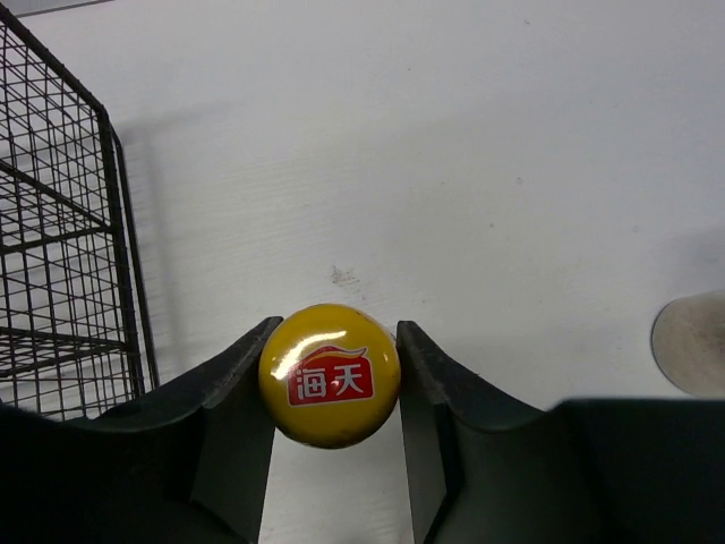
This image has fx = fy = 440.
1. What's the camera's distance to the sauce bottle at (329, 376)? Give it in millimeters. Format: JSON
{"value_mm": 103}
2. Say the depth of the spot at (65, 212). Give it in millimeters. Format: JSON
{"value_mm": 297}
3. what's the real distance the spot at (86, 394) to the sauce bottle at (329, 376)
Give it in millimeters. Format: JSON
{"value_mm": 247}
4. Distance from camera: which is greater, the spot at (532, 73) or the spot at (86, 394)? Format: JSON
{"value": "spot at (532, 73)"}
